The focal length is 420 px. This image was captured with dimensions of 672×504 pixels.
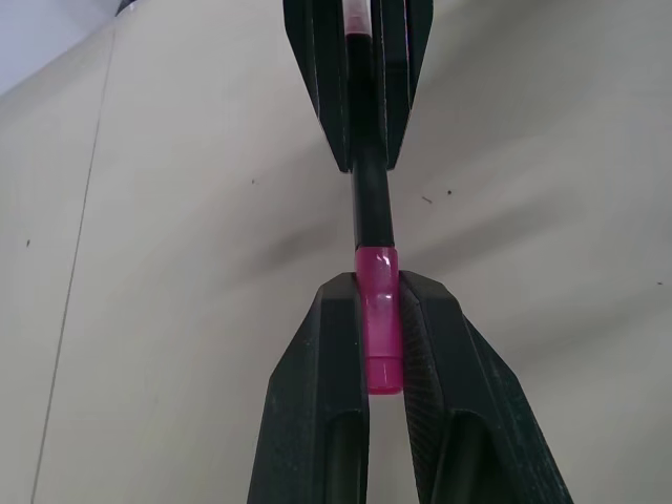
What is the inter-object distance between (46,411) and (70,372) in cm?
2.5

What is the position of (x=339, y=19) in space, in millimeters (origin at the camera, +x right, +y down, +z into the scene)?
(1, -56, 98)

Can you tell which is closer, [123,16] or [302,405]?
[302,405]

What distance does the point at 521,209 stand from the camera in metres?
0.174

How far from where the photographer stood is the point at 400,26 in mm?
93

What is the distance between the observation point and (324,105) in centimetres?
10.1

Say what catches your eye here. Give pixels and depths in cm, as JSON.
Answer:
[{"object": "cap", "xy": [378, 316], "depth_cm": 8.9}]

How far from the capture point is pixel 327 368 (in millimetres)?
65

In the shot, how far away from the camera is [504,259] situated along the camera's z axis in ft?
0.545

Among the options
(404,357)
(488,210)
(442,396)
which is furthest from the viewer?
(488,210)

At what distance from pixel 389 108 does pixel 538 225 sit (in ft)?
0.325

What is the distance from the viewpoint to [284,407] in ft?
0.204

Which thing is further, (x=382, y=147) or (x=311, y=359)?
(x=382, y=147)

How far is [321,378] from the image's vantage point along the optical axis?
0.063 metres

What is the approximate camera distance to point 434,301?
7.7cm

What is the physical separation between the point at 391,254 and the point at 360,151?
0.088 feet

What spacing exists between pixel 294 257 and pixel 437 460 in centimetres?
15.4

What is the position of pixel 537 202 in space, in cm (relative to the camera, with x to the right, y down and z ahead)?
(8.4, -2.2, 17.2)
